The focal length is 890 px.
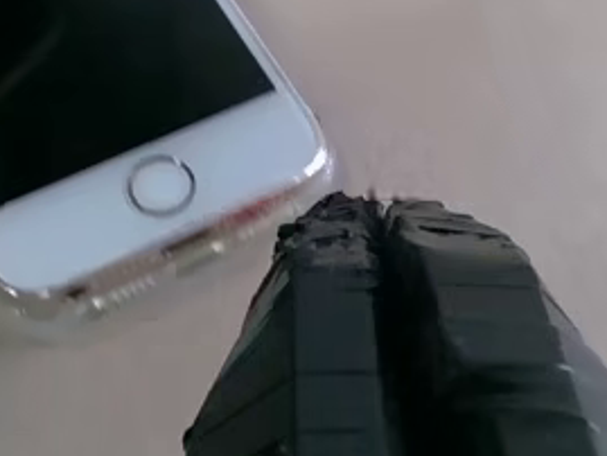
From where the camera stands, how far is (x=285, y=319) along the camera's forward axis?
7.3 centimetres

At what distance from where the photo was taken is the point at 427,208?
0.095 meters

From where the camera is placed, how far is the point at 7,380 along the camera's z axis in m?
0.132

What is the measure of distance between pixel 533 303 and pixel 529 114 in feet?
0.304

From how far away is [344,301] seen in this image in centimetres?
7.4

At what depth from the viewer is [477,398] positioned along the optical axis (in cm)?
6.4

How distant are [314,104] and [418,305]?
8.4 cm

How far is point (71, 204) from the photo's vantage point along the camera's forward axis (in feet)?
0.458

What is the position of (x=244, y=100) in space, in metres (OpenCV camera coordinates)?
(-0.010, -0.022, 0.150)

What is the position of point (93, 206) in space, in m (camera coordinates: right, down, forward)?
(-0.033, -0.003, 0.140)

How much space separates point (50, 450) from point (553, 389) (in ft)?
0.285

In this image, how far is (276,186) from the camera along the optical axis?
0.475 feet

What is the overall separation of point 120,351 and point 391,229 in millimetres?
62

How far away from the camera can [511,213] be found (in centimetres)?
15.2

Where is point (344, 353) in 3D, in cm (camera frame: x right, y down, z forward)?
(0.3, 0.9, 6.8)

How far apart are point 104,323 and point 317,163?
0.043m

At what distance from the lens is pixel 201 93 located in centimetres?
15.0

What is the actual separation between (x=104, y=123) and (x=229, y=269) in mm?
32
